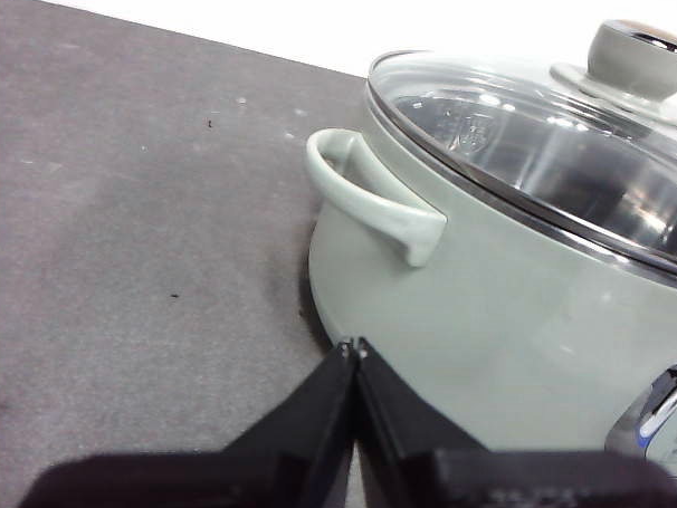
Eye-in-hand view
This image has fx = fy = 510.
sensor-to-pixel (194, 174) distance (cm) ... 40
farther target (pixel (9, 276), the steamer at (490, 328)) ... pixel (9, 276)
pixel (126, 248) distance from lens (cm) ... 31
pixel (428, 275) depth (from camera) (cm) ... 22
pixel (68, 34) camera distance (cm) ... 58
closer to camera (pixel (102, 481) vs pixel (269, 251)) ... pixel (102, 481)
